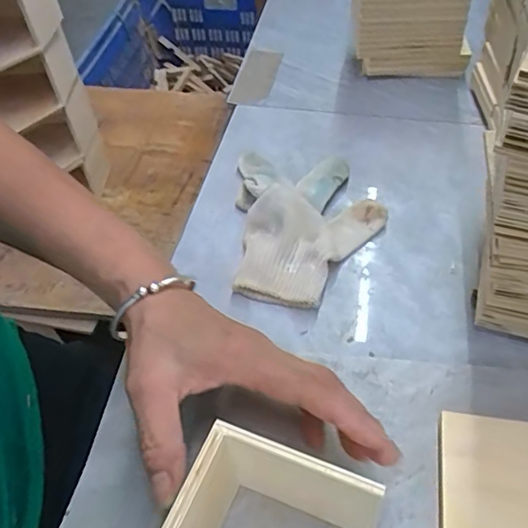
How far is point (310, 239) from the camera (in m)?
0.423
